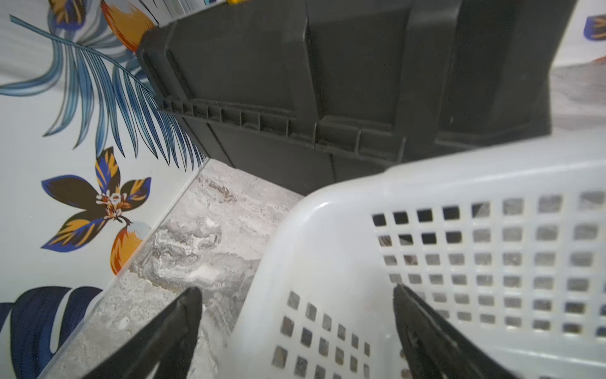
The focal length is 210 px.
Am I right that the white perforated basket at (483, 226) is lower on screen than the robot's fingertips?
no
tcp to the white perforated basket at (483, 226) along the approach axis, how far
1.2 cm
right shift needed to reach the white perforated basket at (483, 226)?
yes
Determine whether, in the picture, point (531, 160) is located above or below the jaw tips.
above
